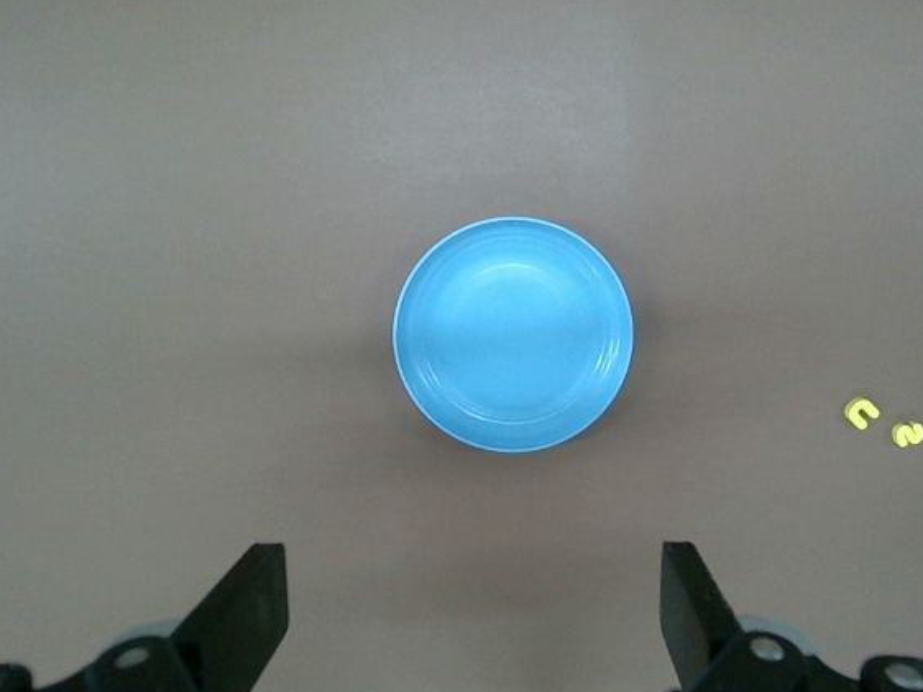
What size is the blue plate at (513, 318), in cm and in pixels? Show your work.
True span ~ 19.6 cm
Edge pixels: (393, 334), (631, 334)
Apparent span = 631 - 393 = 238 px
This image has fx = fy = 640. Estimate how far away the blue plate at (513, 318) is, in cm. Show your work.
Distance from the camera = focal length * true span / apparent span = 640 * 19.6 / 238 = 52.7 cm
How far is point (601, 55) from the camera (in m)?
0.512
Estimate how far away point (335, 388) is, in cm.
55.3
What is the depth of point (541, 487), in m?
0.572
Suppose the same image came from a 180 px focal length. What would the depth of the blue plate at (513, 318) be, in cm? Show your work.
Distance from the camera = focal length * true span / apparent span = 180 * 19.6 / 238 = 14.8 cm
